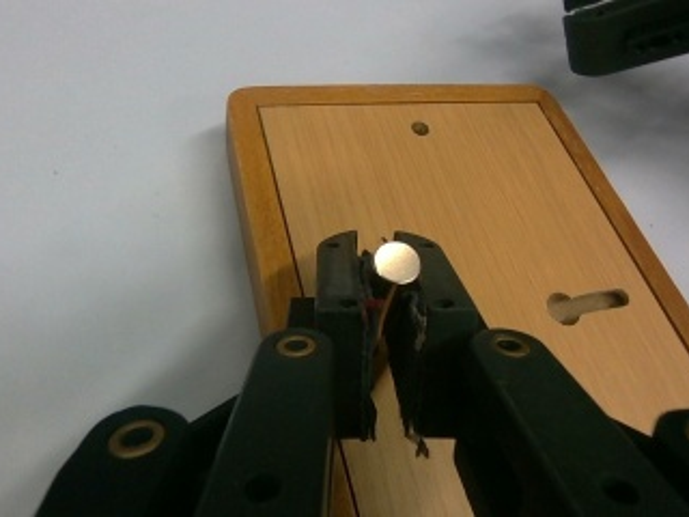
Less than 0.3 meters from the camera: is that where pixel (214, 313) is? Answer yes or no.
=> yes
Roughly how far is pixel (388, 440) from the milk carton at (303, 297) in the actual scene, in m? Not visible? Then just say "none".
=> none
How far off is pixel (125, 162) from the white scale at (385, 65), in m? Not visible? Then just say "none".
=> none
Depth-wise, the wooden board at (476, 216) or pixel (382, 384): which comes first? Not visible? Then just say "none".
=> pixel (382, 384)
